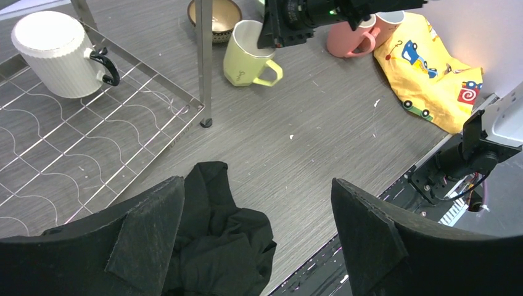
- Say whether the mug at <49, 39> is left of the gripper. Return a boolean.
- True
- How far ahead of your fingertips is the mug at <49, 39>, counting only the way the gripper faces? Roughly is fine.
- In the pointing direction, the distance still to close between the jaws and the mug at <49, 39> is 10 inches.
- In this picture, how far from the camera is the black cloth at <220, 265>? Roughly is fine.
- The camera is separated from the black cloth at <220, 265> by 12 inches.
